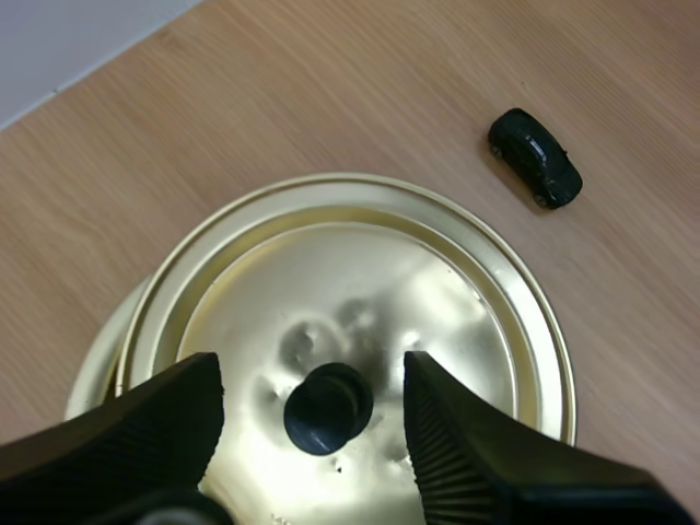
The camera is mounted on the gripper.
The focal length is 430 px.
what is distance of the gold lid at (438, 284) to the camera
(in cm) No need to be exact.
15cm
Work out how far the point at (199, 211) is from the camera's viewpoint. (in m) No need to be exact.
0.25m
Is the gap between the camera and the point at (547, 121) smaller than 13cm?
no
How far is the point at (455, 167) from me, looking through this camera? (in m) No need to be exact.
0.27m
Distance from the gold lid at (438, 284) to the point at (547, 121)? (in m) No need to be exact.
0.19m
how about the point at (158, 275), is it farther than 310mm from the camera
no
